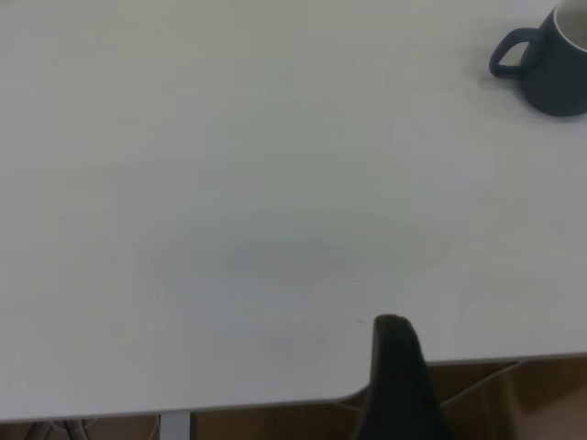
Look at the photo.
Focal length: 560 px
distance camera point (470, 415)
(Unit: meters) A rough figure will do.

1.32 m

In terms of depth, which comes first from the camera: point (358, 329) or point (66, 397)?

Point (358, 329)

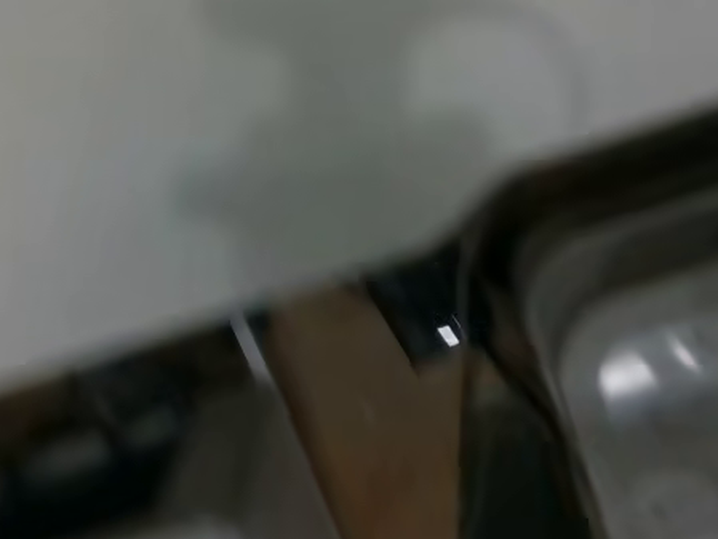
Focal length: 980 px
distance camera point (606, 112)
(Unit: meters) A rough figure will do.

0.44 m

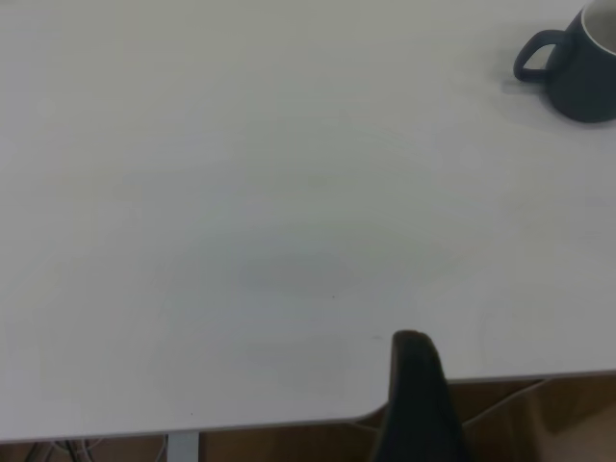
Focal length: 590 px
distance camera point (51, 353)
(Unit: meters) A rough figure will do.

0.47 m

